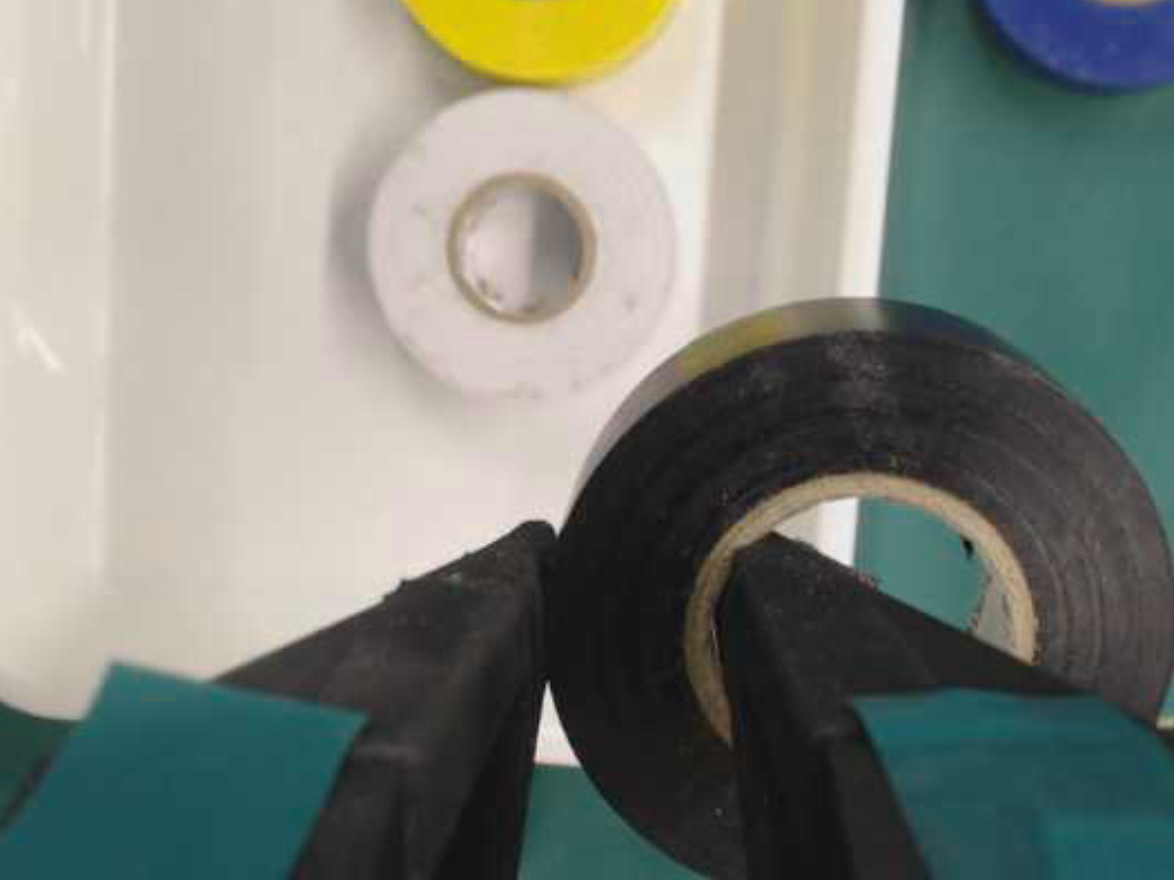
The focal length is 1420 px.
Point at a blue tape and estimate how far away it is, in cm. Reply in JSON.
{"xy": [1108, 38], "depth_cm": 33.7}
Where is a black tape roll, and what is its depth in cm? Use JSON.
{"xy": [809, 402], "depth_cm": 13.9}
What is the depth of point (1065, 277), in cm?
36.2
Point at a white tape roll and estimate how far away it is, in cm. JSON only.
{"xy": [522, 217], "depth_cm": 36.4}
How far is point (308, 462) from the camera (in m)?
0.381
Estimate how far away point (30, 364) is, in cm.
35.9
